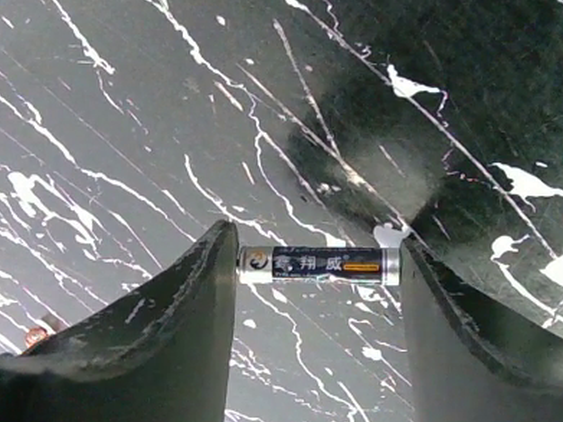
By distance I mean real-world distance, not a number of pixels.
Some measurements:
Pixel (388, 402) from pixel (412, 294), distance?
Roughly 84 mm.
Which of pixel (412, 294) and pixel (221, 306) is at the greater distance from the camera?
It would be pixel (412, 294).
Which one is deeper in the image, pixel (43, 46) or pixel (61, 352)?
I think pixel (43, 46).
